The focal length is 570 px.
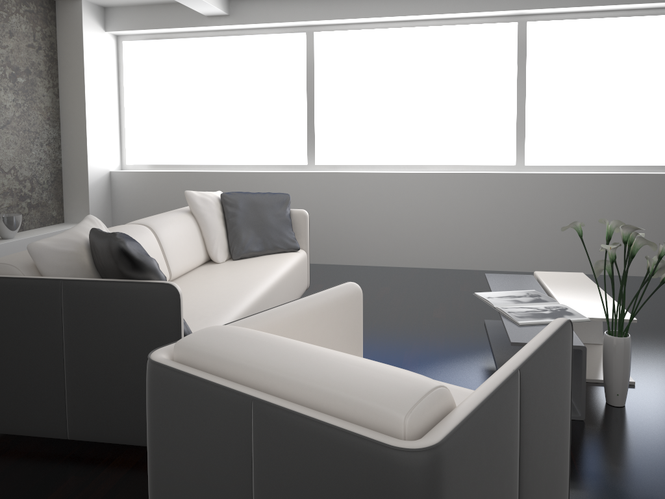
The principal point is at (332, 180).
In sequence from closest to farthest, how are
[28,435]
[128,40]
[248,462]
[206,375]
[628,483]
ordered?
[248,462] → [206,375] → [628,483] → [28,435] → [128,40]

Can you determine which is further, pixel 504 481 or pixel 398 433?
pixel 504 481

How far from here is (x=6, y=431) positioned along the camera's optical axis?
2179 mm

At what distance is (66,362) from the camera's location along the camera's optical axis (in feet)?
6.93

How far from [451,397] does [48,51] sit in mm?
5352

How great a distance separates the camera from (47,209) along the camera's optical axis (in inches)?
209

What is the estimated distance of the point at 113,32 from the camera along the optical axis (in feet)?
18.9

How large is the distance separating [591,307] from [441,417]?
212 centimetres

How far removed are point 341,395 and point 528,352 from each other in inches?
20.6

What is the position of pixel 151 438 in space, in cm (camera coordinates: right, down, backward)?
(-42, 59, -131)

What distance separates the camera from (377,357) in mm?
3070

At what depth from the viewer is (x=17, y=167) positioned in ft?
16.3

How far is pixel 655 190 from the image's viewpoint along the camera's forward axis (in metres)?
4.76

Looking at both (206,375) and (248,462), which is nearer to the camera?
(248,462)

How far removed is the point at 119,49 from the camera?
233 inches

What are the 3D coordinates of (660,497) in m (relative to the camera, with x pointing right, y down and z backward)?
(1.06, 1.02, -1.85)

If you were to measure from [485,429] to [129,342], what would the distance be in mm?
1416

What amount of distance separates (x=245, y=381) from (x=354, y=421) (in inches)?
11.0

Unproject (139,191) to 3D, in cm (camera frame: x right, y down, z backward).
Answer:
(-194, 11, -576)

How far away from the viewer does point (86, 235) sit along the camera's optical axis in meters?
2.48

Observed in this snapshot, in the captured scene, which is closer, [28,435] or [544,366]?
[544,366]

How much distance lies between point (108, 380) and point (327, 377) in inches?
51.8

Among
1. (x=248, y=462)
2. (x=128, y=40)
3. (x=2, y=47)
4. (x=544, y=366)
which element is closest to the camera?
(x=248, y=462)
